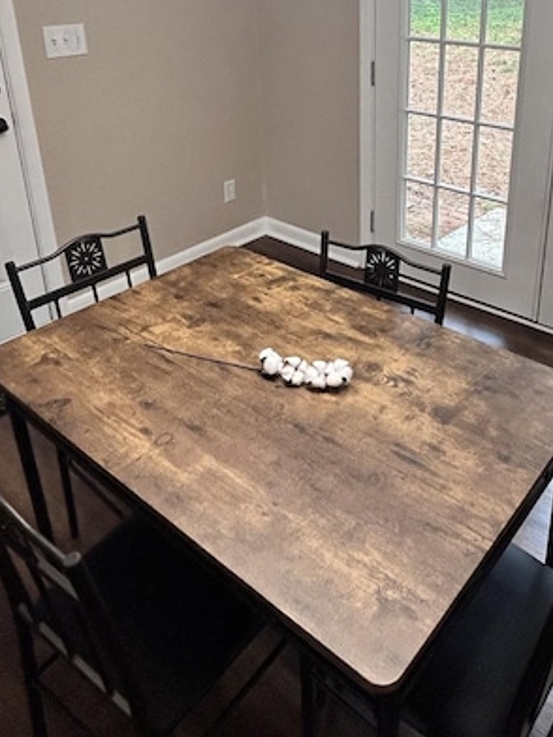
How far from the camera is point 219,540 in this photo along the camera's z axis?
118 cm

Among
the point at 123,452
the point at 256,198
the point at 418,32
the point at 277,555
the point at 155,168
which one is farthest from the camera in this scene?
the point at 256,198

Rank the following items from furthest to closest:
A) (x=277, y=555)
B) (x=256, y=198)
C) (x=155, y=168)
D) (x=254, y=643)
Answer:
(x=256, y=198)
(x=155, y=168)
(x=254, y=643)
(x=277, y=555)

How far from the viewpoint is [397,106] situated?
8.99 ft

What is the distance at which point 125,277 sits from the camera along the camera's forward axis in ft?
10.3

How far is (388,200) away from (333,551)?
2.26 metres

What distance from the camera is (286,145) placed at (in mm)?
3412

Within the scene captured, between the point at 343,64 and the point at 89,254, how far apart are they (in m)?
1.58

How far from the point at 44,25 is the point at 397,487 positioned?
2.32m

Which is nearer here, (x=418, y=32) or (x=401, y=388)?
(x=401, y=388)

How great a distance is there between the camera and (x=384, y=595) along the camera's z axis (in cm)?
106

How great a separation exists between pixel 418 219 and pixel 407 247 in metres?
0.17

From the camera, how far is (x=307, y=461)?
131 centimetres

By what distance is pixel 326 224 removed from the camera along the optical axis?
348 centimetres

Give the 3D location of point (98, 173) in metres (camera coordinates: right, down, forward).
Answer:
(-0.80, -0.90, 2.94)

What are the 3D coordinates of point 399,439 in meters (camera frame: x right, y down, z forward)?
(0.25, 0.13, 1.33)

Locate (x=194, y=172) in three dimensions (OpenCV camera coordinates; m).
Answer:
(-0.43, -1.04, 3.31)

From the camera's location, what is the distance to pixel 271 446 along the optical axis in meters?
1.35

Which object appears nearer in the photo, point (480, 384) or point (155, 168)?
point (480, 384)

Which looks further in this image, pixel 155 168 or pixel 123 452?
pixel 155 168

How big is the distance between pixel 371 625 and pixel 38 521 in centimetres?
125

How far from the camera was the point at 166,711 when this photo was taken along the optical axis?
52.0 inches

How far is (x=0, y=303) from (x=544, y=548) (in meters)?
2.30
